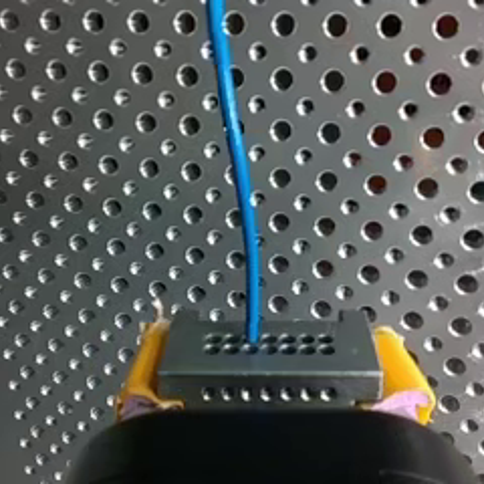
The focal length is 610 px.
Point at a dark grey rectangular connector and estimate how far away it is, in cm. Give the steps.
Pixel: (309, 368)
Edge pixels: (162, 358), (378, 358)
Apparent size = 378 − 162 = 216 px
Real size ≈ 4.0 cm
Distance = focal length × real size ÷ apparent size = 610 × 4.0 ÷ 216 = 11.3 cm
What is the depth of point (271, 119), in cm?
25.0
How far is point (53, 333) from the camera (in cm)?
32.2
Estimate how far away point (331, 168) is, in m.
0.25
